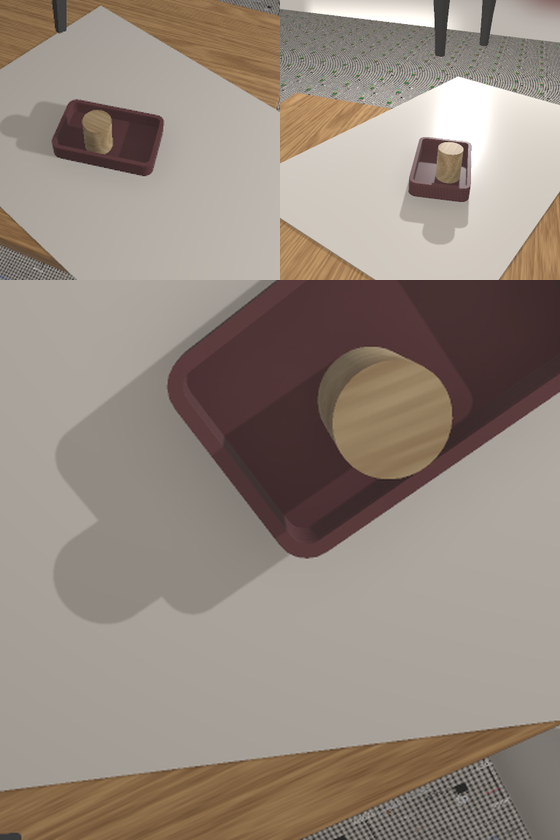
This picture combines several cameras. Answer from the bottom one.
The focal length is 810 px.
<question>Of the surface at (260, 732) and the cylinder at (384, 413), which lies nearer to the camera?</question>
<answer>The cylinder at (384, 413)</answer>
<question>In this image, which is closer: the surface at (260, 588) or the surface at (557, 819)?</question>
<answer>The surface at (260, 588)</answer>
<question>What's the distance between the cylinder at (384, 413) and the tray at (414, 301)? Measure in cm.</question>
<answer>6.8 cm</answer>
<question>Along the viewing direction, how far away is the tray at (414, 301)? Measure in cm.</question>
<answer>32.4 cm</answer>
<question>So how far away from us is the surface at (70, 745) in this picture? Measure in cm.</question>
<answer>38.7 cm</answer>
